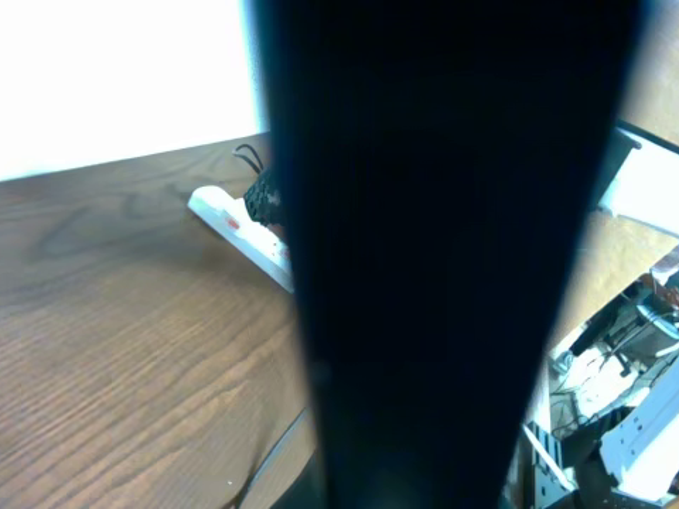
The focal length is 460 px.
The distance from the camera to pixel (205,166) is 80.5 centimeters.
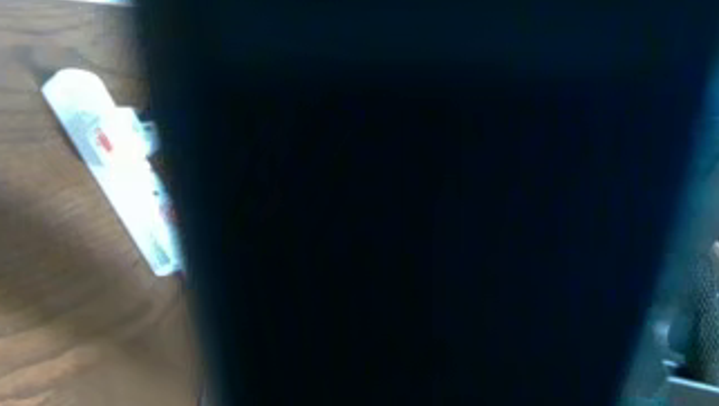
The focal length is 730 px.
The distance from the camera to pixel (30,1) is 72.9 centimeters.
